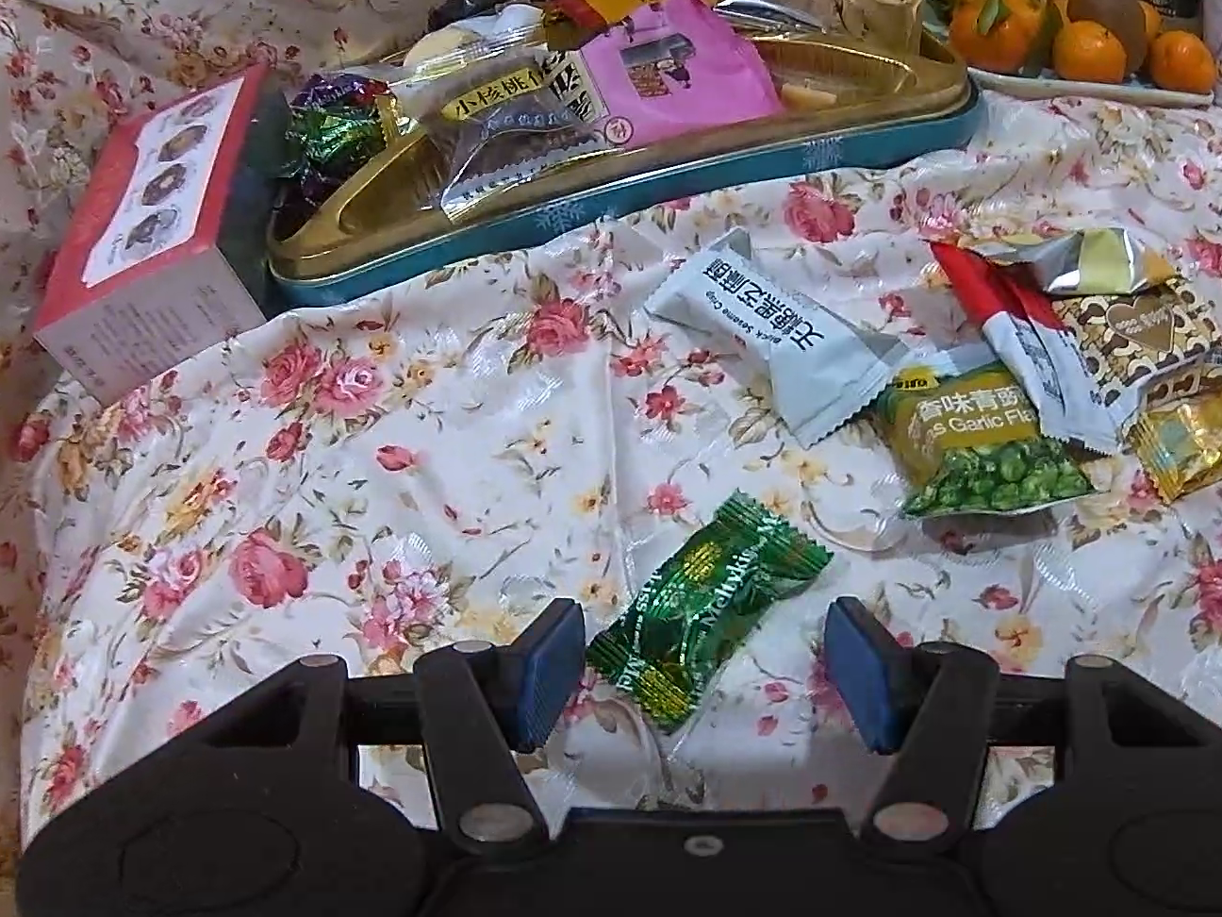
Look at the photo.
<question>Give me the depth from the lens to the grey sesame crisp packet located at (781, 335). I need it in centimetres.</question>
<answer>The depth is 19.3 cm.</answer>
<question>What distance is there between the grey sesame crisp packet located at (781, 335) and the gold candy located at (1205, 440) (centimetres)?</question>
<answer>The distance is about 13.3 cm.</answer>
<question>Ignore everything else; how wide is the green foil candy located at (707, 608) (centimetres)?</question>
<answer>I'd estimate 2.7 cm.</answer>
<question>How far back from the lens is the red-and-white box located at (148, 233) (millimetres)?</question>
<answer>Somewhere near 195 mm.</answer>
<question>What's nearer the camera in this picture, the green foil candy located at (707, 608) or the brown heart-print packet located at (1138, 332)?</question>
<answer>The green foil candy is closer to the camera.</answer>
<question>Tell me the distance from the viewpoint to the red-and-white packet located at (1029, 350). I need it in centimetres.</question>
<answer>The camera is 17.3 cm from the red-and-white packet located at (1029, 350).</answer>
